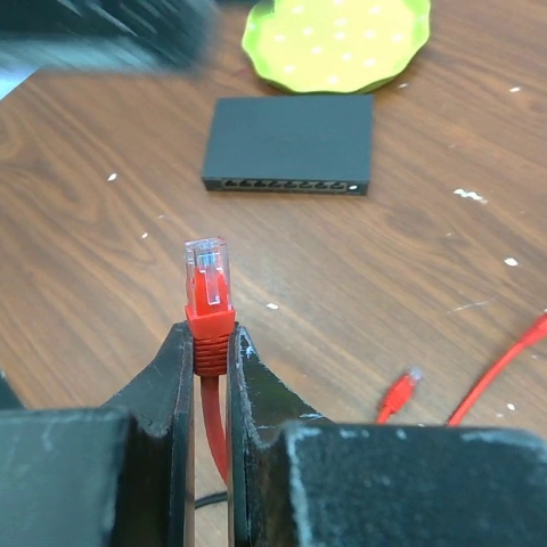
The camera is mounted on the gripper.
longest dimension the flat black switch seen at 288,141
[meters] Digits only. 0.159
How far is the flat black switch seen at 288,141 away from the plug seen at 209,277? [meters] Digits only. 0.344
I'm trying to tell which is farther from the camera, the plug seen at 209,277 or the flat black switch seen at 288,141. flat black switch
